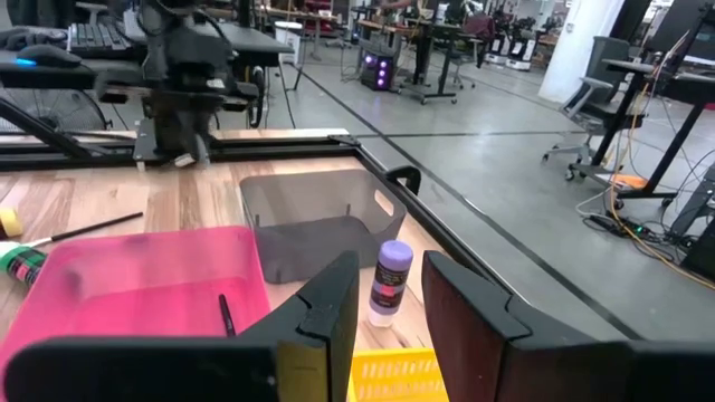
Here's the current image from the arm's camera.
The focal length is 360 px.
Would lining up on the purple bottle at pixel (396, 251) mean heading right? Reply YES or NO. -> YES
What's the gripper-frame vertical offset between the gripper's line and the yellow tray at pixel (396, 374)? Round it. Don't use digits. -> Nineteen centimetres down
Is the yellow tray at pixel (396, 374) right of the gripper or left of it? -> Right
